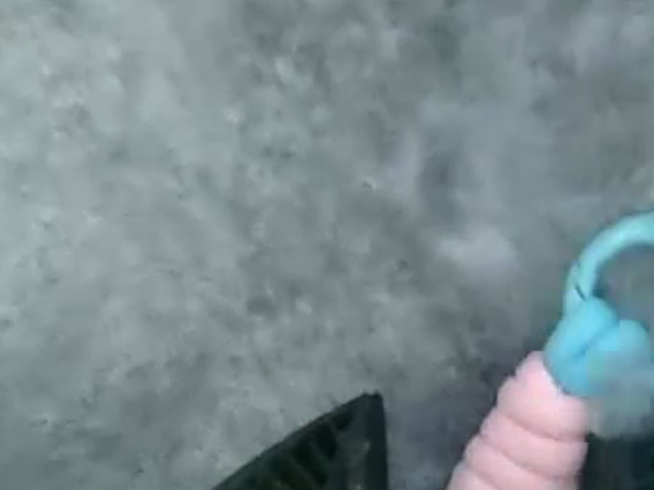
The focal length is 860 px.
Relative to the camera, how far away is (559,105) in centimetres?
11.0

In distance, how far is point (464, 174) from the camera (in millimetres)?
114

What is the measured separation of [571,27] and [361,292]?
0.148 feet

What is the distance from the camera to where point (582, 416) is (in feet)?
0.357

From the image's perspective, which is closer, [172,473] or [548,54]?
[548,54]

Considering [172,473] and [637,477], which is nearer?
[637,477]

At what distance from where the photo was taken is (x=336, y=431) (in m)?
0.121

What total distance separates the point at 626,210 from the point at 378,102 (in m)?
0.036

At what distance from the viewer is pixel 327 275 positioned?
4.74 inches

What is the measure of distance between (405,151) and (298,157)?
0.56 inches

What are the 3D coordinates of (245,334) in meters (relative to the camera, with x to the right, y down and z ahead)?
(-0.011, 0.013, 0.124)

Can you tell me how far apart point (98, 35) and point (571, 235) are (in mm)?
67

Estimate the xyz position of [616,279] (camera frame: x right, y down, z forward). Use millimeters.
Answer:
(40, 5, 114)

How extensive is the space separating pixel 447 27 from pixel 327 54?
1.6 centimetres

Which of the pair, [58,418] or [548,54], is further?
[58,418]

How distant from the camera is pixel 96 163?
0.122 metres

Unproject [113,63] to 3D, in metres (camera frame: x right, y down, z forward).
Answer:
(-0.027, -0.023, 0.119)

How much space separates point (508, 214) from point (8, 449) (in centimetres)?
8.1

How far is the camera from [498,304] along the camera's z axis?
0.117 metres

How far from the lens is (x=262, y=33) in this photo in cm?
11.5

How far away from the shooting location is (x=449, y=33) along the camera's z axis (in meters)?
0.111
